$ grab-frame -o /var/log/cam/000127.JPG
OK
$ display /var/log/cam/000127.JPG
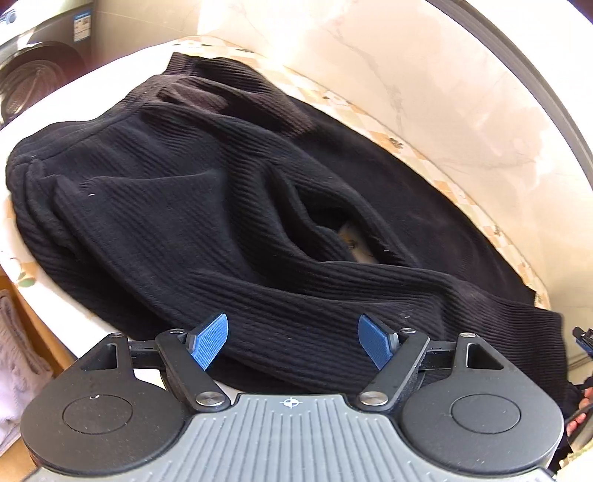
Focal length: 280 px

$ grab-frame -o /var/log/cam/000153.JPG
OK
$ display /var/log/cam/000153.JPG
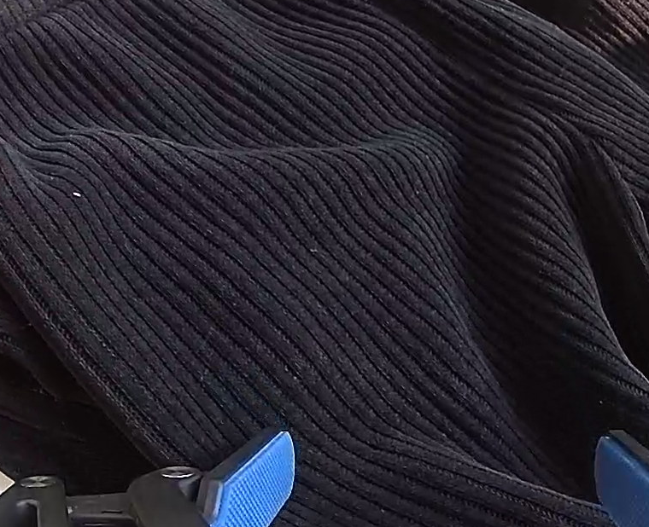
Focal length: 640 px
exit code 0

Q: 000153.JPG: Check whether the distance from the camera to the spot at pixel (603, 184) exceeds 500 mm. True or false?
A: false
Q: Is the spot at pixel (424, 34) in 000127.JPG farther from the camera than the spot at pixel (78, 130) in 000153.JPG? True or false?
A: true
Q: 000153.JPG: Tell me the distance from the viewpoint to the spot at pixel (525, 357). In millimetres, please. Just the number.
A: 204
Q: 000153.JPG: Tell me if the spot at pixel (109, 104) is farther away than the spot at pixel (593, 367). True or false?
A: true
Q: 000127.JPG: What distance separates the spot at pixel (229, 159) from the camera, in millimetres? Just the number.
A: 289
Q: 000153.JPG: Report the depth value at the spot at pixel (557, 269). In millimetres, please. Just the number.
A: 206
